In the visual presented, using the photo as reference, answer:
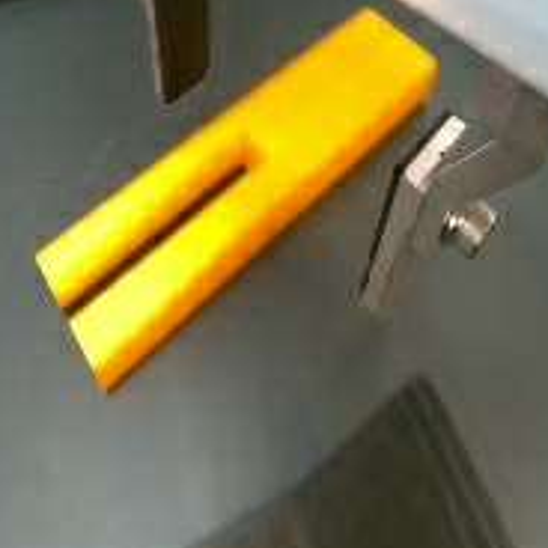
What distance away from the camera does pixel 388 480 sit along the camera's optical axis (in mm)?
109

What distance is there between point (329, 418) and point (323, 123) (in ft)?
0.250

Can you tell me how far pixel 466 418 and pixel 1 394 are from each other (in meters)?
0.135

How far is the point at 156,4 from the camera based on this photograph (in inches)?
5.29

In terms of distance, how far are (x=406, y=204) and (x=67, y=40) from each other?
0.168m

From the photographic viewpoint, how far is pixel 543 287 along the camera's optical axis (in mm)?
157

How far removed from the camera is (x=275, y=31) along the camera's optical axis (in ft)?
0.687

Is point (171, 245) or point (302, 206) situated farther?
point (302, 206)

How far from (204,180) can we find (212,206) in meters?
0.014

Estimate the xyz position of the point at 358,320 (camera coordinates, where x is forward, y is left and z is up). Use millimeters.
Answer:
(149, -26, -11)

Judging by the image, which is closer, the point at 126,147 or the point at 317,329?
the point at 317,329

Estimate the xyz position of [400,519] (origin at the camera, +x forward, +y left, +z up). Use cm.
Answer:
(10.5, -2.8, -4.1)

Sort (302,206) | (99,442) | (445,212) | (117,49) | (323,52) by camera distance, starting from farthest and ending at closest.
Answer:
(117,49) > (323,52) > (302,206) > (99,442) > (445,212)

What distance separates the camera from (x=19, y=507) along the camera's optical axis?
119 millimetres

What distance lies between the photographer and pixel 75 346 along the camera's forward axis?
14.0 centimetres

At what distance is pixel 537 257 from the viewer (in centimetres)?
16.2

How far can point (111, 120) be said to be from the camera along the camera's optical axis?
18.1 centimetres

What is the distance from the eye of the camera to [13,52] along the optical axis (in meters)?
0.197

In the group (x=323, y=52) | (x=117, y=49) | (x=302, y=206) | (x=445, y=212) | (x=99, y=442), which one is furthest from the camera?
(x=117, y=49)

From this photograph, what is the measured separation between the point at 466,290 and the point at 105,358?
11.3 centimetres

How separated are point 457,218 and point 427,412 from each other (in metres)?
0.035

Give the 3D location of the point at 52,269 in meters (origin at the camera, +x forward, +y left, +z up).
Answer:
(0.134, 0.066, 0.001)

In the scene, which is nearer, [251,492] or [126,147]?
[251,492]
